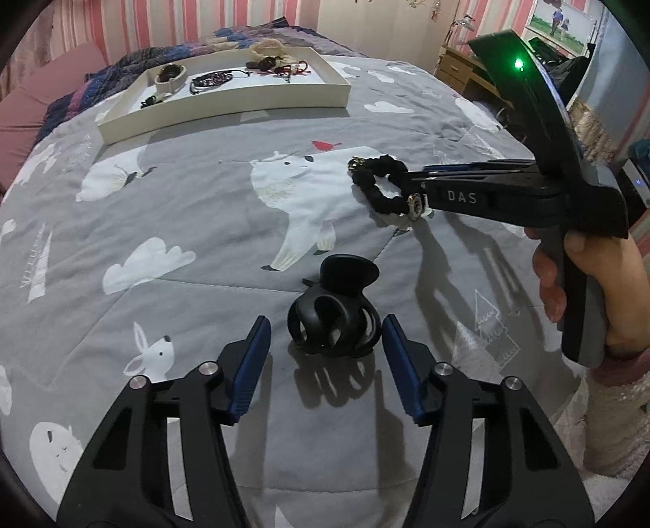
Q1. Work out which of point (118, 305) and point (278, 182) is closer to the camera.
A1. point (118, 305)

Q2. Work out which of point (317, 147) and point (157, 375) is closer to the camera.
A2. point (157, 375)

Q3. Work out which of point (433, 121) and point (198, 341) is closer to the camera.
A3. point (198, 341)

Q4. Tell me if point (342, 223) is nearer to the camera than 41 centimeters.
A4. yep

Q5. Compute the norm of the vector from point (317, 147) to point (118, 305). Report lengths in centimetres. Leave out the unit.
A5. 22.1

